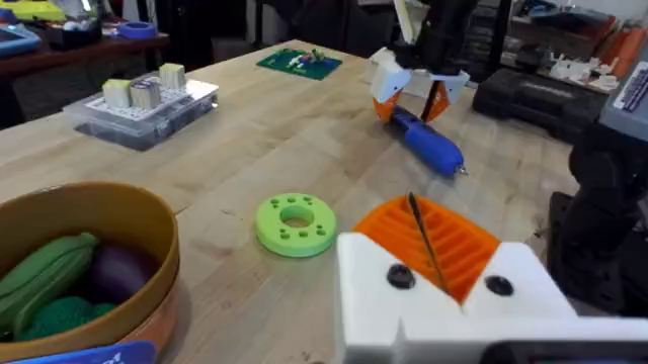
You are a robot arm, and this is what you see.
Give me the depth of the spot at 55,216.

~281 mm.

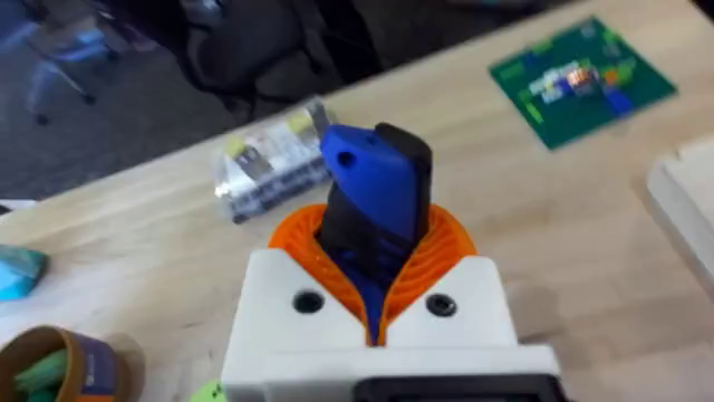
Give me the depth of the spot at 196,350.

~510 mm.

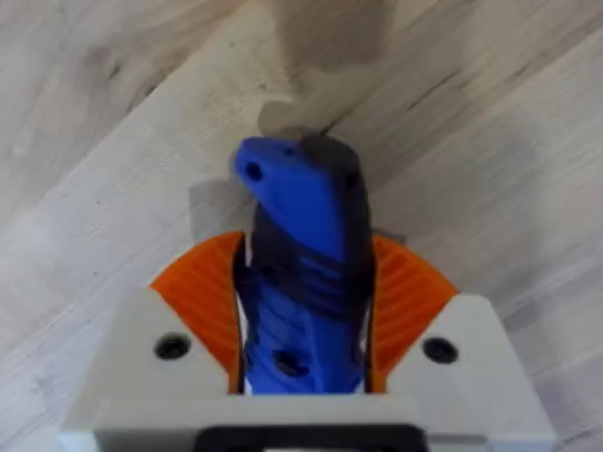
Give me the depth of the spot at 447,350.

~116 mm.

